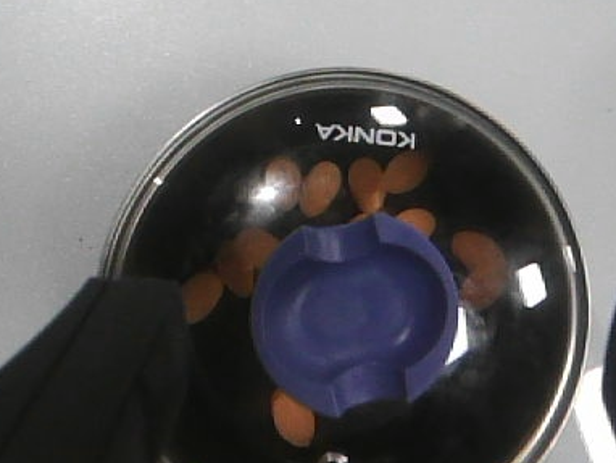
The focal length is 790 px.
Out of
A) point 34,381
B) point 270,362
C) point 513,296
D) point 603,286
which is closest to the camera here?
point 34,381

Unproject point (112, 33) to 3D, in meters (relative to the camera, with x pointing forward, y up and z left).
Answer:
(0.370, 0.092, 0.090)

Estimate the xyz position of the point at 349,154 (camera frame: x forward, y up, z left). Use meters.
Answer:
(0.281, 0.028, -0.015)

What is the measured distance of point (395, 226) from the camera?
22.8 centimetres

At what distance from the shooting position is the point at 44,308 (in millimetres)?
368

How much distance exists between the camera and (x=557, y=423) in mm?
271

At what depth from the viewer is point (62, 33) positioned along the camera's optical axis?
0.371 m

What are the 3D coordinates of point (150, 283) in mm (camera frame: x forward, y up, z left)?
(107, -7, 20)

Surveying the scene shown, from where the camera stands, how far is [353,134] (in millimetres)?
279

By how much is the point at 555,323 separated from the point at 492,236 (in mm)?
37

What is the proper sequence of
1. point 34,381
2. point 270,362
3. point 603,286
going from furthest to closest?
point 603,286, point 270,362, point 34,381

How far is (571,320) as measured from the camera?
0.272m

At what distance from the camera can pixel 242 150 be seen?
0.282 meters

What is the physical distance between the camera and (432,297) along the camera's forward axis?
22.9 centimetres

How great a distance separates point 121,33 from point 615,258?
251 millimetres

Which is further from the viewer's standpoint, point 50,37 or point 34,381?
point 50,37

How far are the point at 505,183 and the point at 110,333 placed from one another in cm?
20.0

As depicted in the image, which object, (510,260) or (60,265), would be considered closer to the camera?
(510,260)

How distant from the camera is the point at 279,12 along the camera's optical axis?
1.207 feet

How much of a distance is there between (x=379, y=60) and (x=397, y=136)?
99 millimetres

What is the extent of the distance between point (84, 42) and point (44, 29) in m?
0.019

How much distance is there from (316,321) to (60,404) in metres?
0.149

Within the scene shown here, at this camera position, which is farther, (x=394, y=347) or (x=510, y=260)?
(x=510, y=260)
